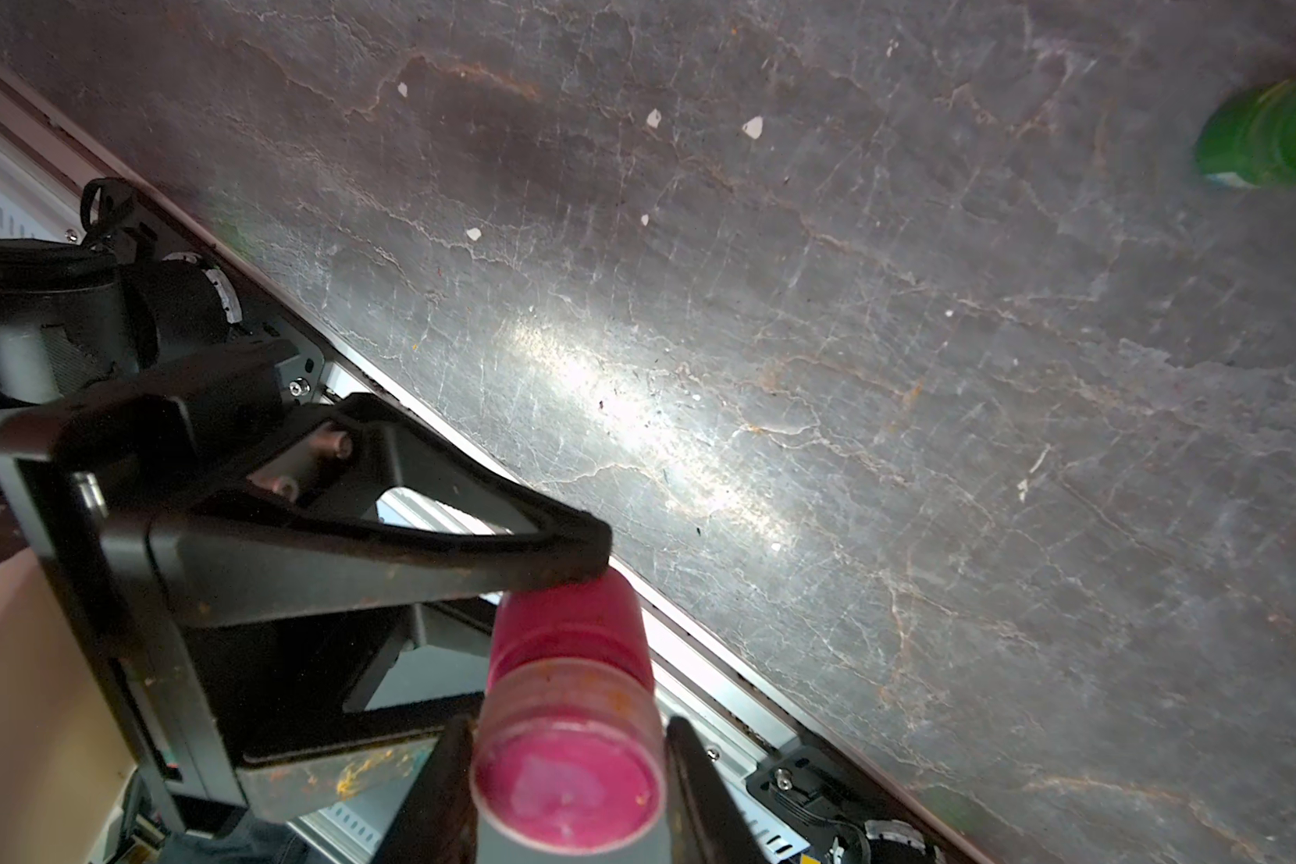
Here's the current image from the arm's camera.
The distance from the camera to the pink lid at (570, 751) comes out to 83 mm.
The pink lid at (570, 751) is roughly 31 mm across.
